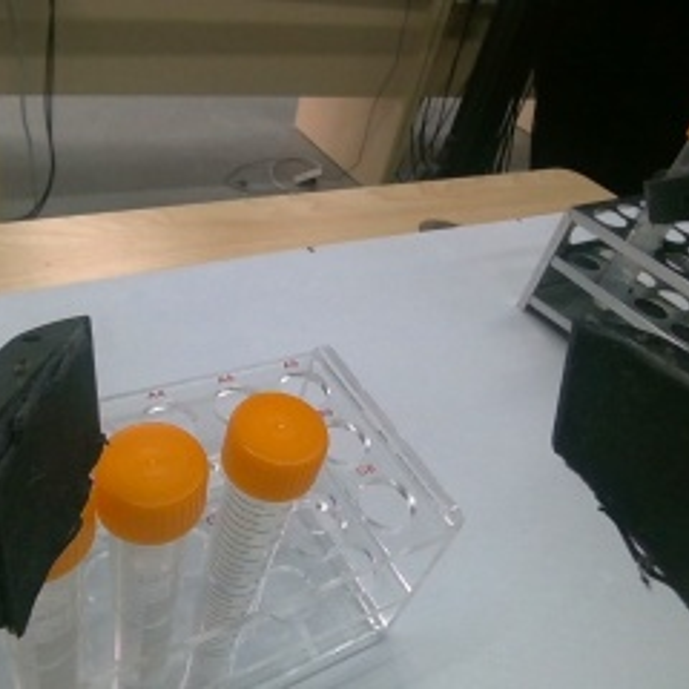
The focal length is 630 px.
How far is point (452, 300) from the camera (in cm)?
39.6
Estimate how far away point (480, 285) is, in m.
0.415
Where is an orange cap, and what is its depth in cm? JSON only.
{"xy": [274, 449], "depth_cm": 12.2}
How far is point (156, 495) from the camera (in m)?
0.110
